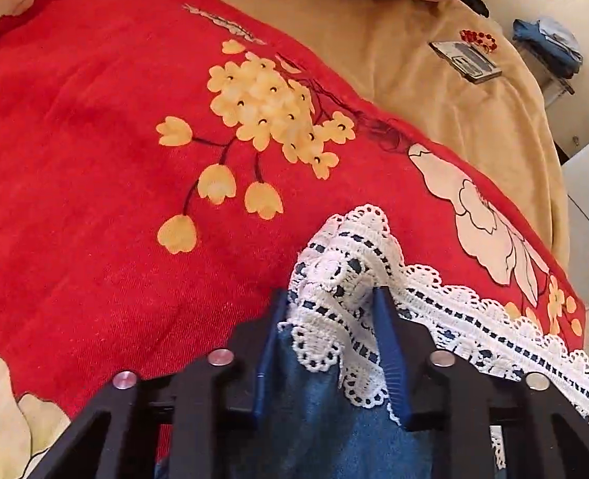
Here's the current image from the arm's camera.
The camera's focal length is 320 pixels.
**Question:** The flat dark packet at <465, 61> or the red floral blanket at <66, 147>: which one is nearer the camera?
**Answer:** The red floral blanket.

**Question:** The pants at <328, 451> or the point at <445, 276>: which one is nearer the camera?
**Answer:** The pants at <328, 451>.

**Question:** The point at <241, 404> or the point at <252, 36>: which one is nearer the camera?
**Answer:** The point at <241, 404>.

**Question:** The point at <580, 179> or the point at <427, 367>: which one is nearer the camera?
**Answer:** The point at <427, 367>.

**Question:** The point at <245, 67> or the point at <404, 465>: which one is nearer the camera?
**Answer:** The point at <404, 465>.

**Question:** What's the distance between the pants at <328, 451> and the flat dark packet at <465, 61>?
**Answer:** ~0.427m.

**Question:** What is the true 3D distance from the point at <252, 36> to the red floral blanket at <66, 147>?
**Answer:** ~0.137m.

**Question:** How far would I have to move to get from the point at <404, 465> to the point at <245, 67> in a straight line?
**Answer:** ~0.195m.

